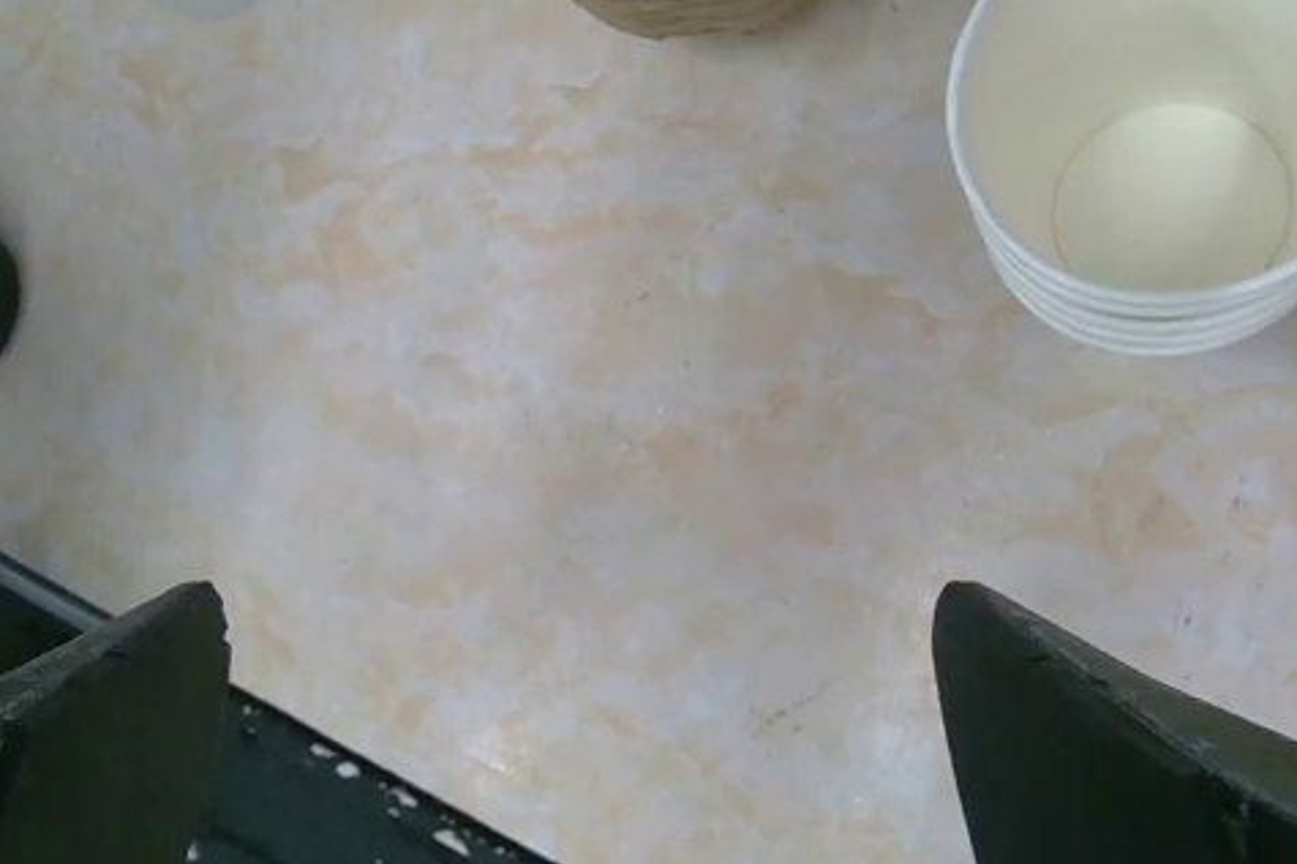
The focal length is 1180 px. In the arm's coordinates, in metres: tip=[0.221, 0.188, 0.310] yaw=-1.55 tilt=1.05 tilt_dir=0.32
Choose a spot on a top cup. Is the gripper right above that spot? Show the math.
Top cup: at (1271, 42)
Spot straight below the gripper: (968, 582)
Gap right in the image ≈ 0.094 m
Gap up in the image ≈ 0.129 m
Image right, in the arm's axes = (cos(yaw), sin(yaw)) = (cos(-1.55), sin(-1.55)) = (0.021, -1.000)
Image up, in the arm's axes = (-sin(yaw), cos(yaw)) = (1.000, 0.021)
Move = gap right × image right + gap up × image up = 0.094 × (0.021, -1.000) + 0.129 × (1.000, 0.021) = (0.131, -0.091) m
New position = tip + move = (0.221, 0.188) + (0.131, -0.091) = (0.352, 0.097) m
Length of the move = √(0.131² + (-0.091)²) = 0.160 m
Lined up (within 0.02 m)? 0.160 ≥ 0.02, so no
